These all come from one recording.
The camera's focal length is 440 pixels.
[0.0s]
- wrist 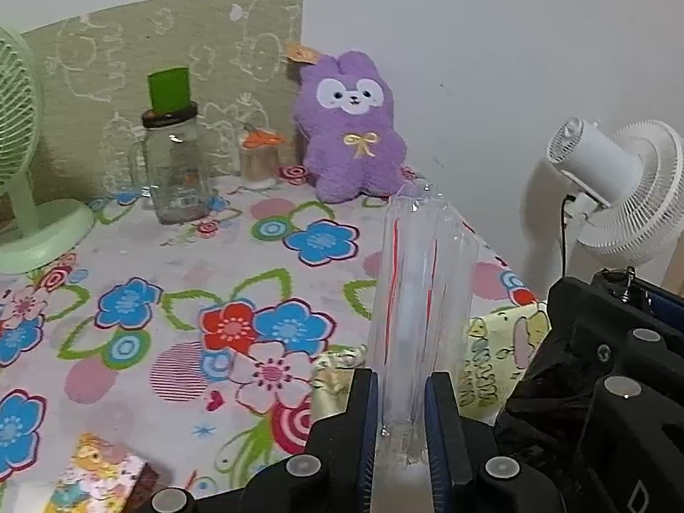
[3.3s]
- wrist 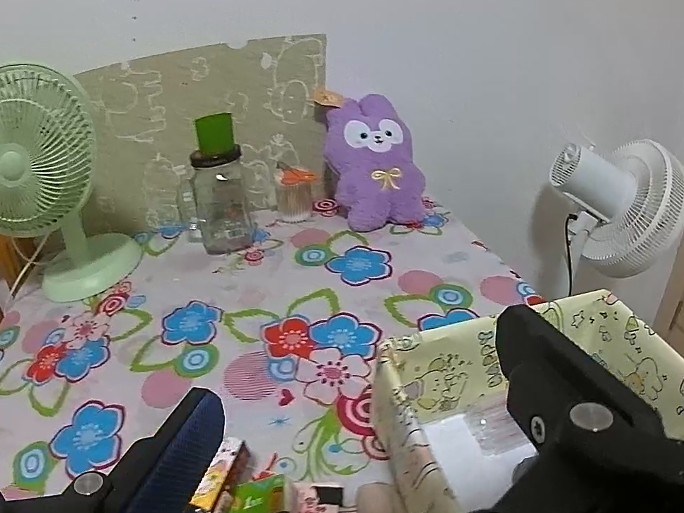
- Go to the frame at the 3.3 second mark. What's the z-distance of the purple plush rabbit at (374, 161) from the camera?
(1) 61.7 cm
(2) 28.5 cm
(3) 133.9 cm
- 1
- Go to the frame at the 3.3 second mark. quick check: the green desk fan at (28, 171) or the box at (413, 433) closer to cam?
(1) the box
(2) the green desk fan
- 1
